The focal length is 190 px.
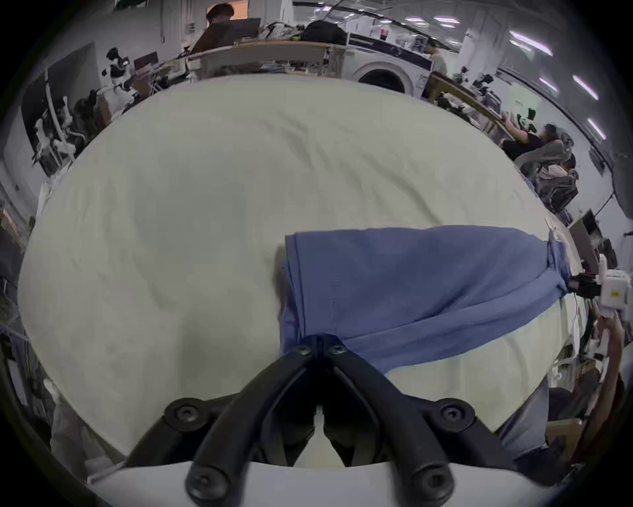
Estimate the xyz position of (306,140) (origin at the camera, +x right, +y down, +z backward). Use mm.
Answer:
(-14, -153, -224)

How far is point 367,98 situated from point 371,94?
10.5cm

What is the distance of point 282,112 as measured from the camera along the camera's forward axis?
0.273 meters

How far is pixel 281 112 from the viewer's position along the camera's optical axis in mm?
273

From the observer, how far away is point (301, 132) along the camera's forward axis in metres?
0.235

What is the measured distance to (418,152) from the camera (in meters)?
0.263

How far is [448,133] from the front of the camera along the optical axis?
0.401 meters

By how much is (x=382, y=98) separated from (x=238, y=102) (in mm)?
467

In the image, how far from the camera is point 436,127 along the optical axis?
398 mm

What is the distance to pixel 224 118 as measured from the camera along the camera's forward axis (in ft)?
0.813

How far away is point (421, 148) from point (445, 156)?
0.063 m

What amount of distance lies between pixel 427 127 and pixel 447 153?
152 millimetres

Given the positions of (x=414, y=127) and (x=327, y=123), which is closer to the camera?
(x=327, y=123)

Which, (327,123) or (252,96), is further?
(252,96)

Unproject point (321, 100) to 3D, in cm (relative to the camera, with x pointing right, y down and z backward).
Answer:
(1.2, -35.3, -34.0)

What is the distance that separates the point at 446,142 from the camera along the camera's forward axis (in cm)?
34.2

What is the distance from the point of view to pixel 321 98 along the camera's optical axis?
352 mm

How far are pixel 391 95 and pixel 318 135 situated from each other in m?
0.636

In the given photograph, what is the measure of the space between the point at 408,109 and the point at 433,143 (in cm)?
27.6

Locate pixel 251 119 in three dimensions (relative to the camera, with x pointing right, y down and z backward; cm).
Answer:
(-10.9, -22.1, -24.7)
